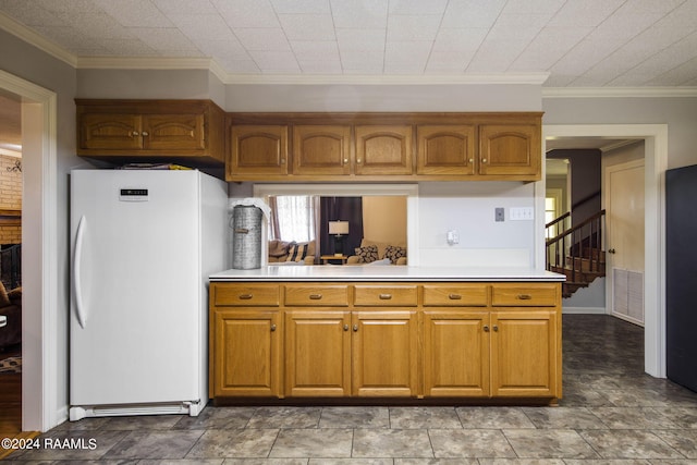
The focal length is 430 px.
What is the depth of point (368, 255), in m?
5.887
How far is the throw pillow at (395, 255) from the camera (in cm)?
549.2
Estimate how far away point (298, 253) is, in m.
5.969
